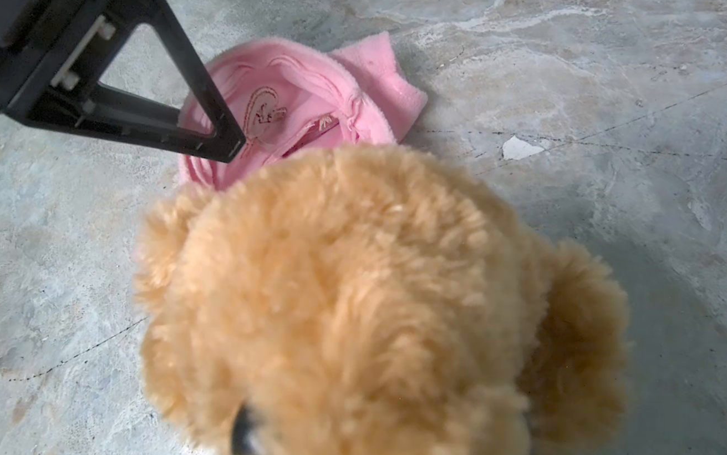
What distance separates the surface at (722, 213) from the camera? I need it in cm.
About 17.4 centimeters.

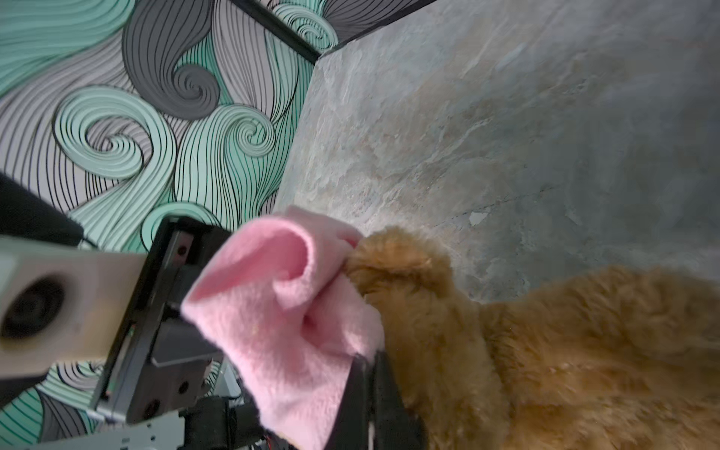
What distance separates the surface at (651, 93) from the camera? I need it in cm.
About 20.5 centimeters.

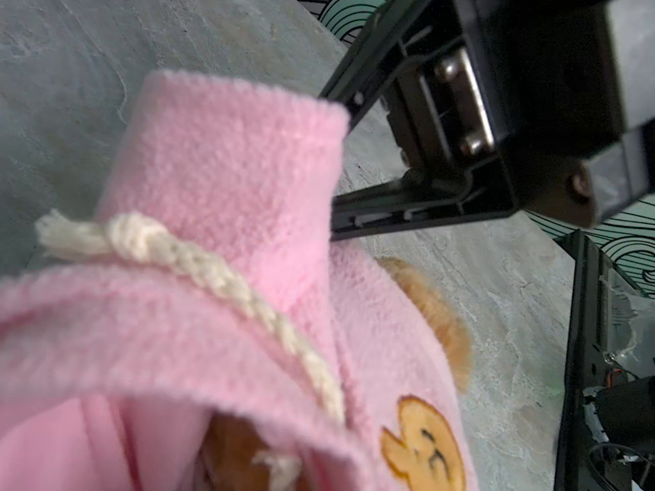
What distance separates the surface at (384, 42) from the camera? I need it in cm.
About 11.3 centimeters.

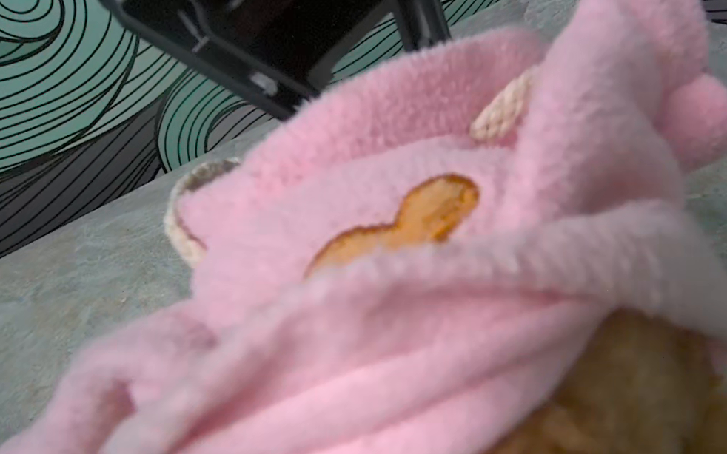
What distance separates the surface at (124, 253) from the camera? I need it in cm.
About 49.9 centimeters.

